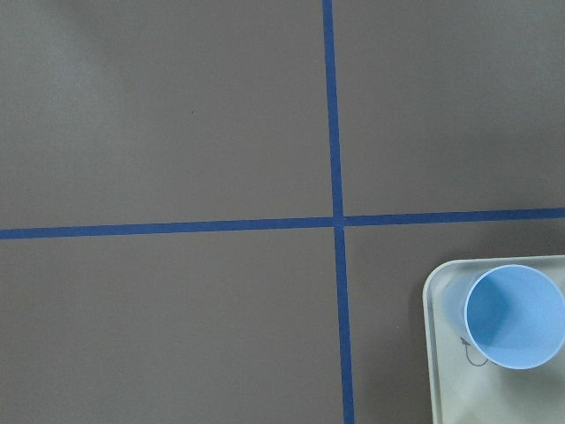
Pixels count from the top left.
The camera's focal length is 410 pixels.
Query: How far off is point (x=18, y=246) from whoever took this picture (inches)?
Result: 16.1 inches from the camera.
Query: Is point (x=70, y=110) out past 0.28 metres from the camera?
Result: Yes
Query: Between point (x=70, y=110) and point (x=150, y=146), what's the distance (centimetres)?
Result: 9.4 centimetres or so.
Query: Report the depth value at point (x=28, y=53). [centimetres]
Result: Around 43.3 centimetres.
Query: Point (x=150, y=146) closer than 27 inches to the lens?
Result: Yes
